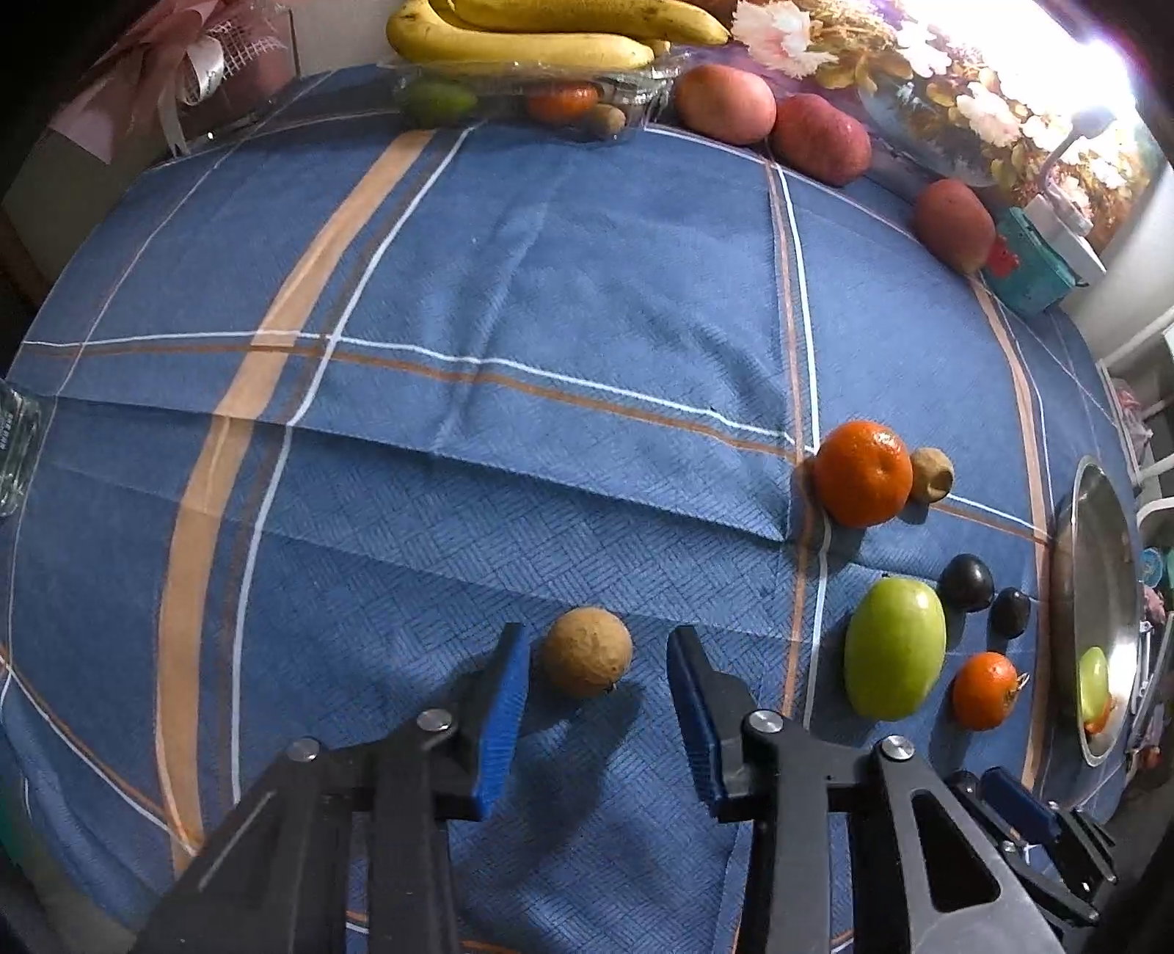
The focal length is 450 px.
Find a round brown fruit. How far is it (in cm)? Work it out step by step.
Location: (587, 650)
Edges: (547, 632), (624, 674)
Size in the image = sqrt((624 - 547)^2 + (674 - 632)^2) = 88 px
Physical size ≈ 2.3 cm
Distance = focal length * physical size / size in the image = 450 * 2.3 / 88 = 11.8 cm
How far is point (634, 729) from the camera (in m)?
0.126
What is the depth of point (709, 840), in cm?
11.8
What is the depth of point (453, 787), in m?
0.063
